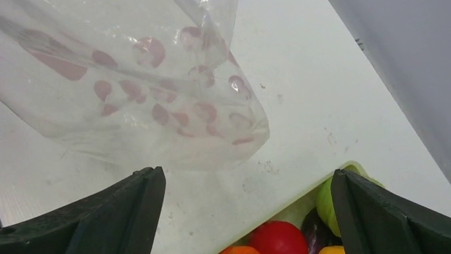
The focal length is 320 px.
[request] Which way — right or left — should the gripper move to line up with the eggplant near <318, 234>?
[reply] right
[request] Would moving the gripper ahead by 13 centimeters leave its fingertips short of the eggplant near <318, 234>? Write 1 for yes and 0 for no.
[reply] 0
